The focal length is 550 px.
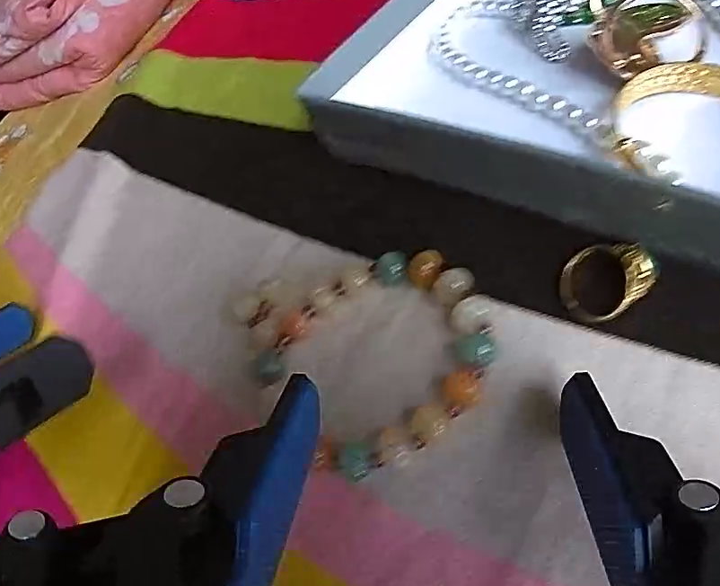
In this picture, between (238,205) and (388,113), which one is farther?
(238,205)

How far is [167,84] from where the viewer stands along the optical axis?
31.8 centimetres

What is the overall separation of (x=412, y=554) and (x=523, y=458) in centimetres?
3.5

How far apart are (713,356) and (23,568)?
145 mm

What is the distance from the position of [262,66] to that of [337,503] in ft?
0.752

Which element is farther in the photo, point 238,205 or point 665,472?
point 238,205

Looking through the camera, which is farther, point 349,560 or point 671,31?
point 671,31

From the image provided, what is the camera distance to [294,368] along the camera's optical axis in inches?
6.44

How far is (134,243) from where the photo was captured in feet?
0.776

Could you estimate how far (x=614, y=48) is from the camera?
0.528 feet

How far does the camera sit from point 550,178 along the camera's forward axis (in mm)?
135

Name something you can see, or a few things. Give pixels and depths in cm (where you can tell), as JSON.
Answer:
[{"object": "pastel bead bracelet", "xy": [472, 346]}, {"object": "gold ring", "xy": [602, 279]}, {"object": "pearl necklace", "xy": [504, 76]}, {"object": "grey tray", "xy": [701, 234], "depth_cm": 11.6}]

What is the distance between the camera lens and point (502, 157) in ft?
0.460

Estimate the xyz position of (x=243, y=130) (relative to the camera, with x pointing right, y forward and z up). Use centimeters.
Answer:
(-5.6, 24.7, 7.4)

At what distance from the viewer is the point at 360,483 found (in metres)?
0.136

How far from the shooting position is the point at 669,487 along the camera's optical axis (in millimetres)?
72

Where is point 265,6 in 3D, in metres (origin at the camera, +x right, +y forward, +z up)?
(-0.068, 0.329, 0.186)

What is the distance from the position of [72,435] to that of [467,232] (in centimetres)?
16.6
